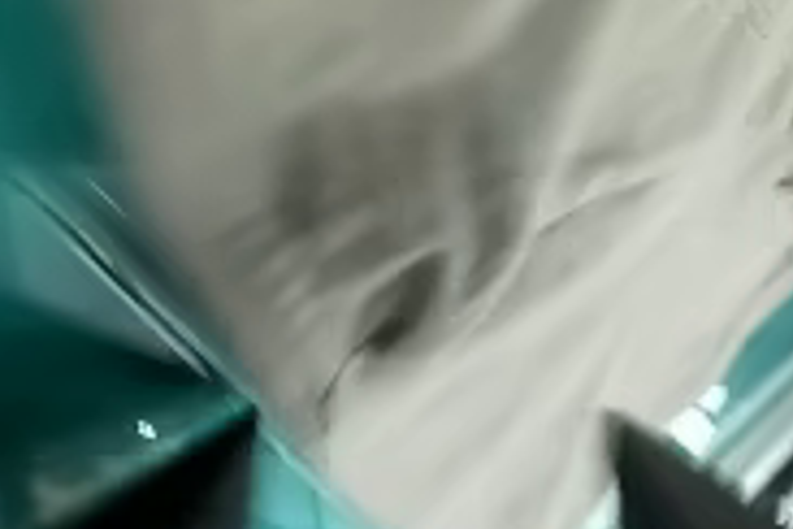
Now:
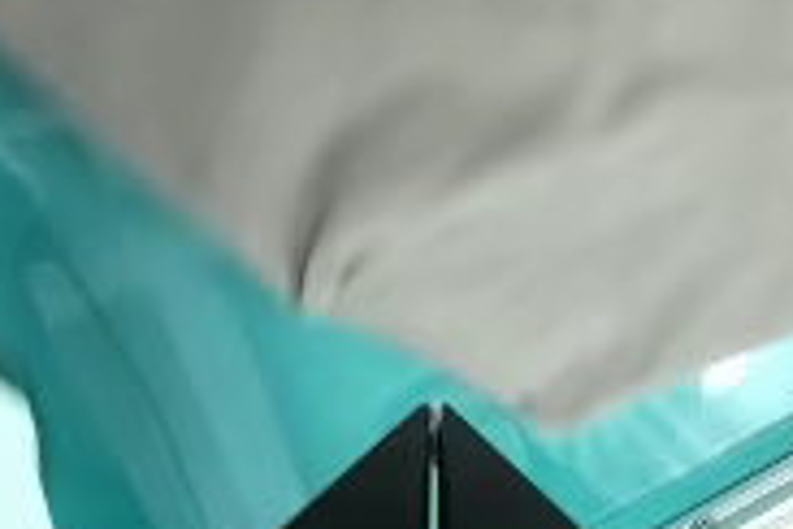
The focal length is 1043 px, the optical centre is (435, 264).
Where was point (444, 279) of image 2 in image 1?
[426, 503]
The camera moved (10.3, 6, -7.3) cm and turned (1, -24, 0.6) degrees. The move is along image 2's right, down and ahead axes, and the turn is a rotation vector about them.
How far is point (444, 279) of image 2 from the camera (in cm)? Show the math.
Same point in image 1: (426, 503)
Lens distortion: small
With the camera's turn undone = (426, 503) rotated by (-1, 24, -0.6) degrees = (893, 543)
Parallax in x = 893 - 444 = 449 px
Pixels from centre = 893 - 435 = 458 px
Depth = (focal length * move right - pixels from centre * move ahead) / parallax = (1043 * 10.3 - 458 * (-7.3)) / 449 = (10742.9 - (-3343.4)) / 449 = 14086.3 / 449 = 31.4 cm
